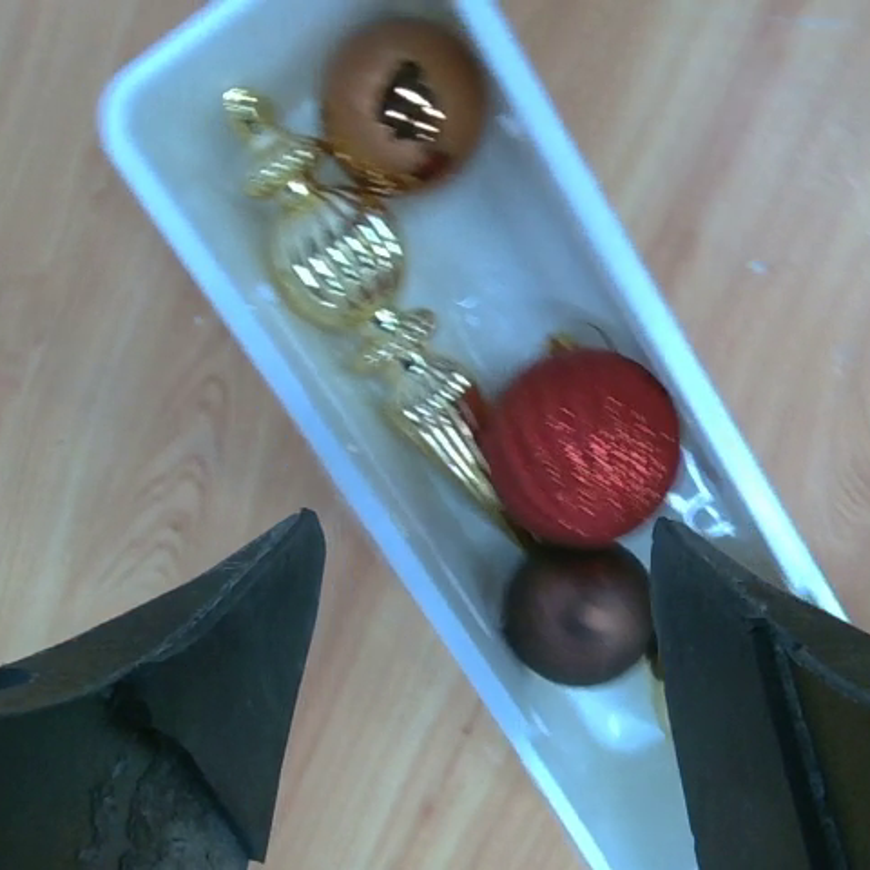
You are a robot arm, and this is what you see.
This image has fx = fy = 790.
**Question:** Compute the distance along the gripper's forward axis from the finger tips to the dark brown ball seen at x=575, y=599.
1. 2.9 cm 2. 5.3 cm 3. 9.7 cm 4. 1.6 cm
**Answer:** 1.

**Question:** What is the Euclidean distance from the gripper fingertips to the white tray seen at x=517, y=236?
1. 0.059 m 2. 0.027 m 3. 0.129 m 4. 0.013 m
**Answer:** 3.

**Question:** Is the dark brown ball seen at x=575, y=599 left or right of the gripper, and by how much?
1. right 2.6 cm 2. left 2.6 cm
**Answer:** 1.

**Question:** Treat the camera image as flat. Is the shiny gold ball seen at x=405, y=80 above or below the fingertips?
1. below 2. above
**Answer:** 2.

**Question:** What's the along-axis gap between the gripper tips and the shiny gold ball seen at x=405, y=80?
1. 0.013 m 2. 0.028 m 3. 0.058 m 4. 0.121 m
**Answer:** 4.

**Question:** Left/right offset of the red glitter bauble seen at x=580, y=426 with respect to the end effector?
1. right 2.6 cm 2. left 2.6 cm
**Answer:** 1.

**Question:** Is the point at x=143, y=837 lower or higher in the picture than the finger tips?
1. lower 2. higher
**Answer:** 1.

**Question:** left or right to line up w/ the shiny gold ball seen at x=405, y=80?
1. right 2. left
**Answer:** 2.

